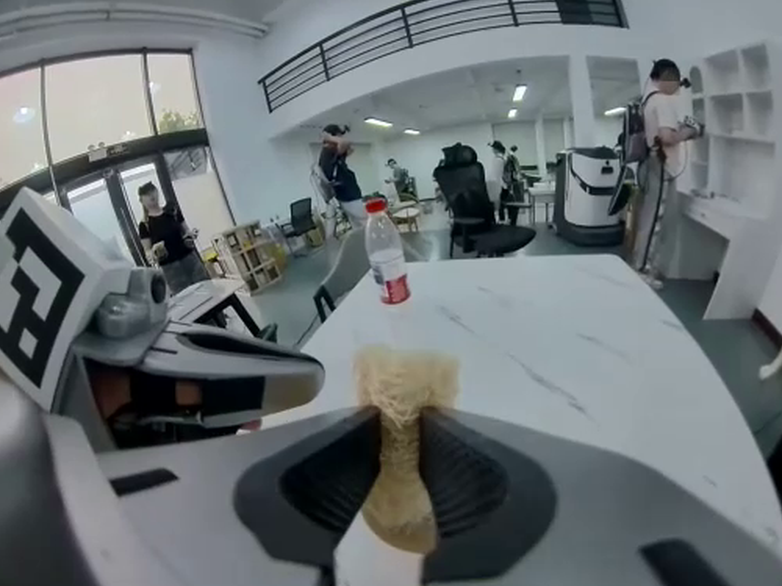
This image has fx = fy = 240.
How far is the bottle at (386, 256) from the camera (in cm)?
42.6
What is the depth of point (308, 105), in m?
3.278
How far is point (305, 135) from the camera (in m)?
4.235
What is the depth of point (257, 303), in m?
2.575
